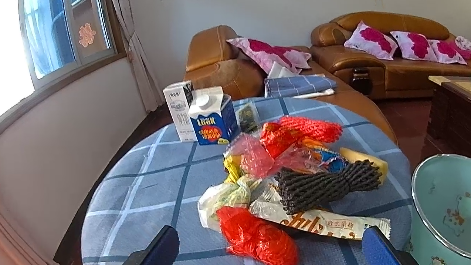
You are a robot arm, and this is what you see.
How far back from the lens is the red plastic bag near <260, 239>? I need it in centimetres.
The depth is 21.2 centimetres.
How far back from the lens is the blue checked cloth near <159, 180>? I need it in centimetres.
The depth is 39.0 centimetres.
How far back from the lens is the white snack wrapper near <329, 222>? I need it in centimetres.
The depth is 21.9 centimetres.
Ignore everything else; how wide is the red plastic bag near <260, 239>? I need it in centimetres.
Somewhere near 4.0 centimetres.
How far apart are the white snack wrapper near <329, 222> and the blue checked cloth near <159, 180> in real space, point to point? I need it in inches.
Around 12.5 inches, point to point.
